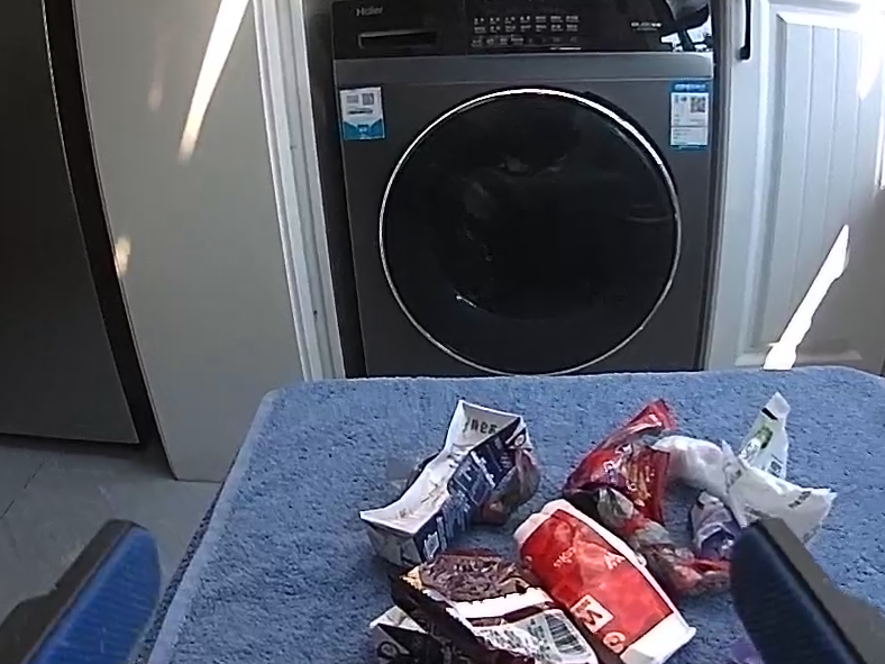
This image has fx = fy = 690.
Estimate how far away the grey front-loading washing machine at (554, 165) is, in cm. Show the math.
Actual size ≈ 64.2 cm
Endpoints: (321, 168), (715, 163)
Apparent size = sqrt((715 - 321)^2 + (168 - 163)^2) = 394 px
Depth = focal length * actual size / apparent size = 690 * 64.2 / 394 = 112.4 cm
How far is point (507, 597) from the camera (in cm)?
34.7
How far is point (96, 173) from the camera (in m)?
1.035
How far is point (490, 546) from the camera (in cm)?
44.4
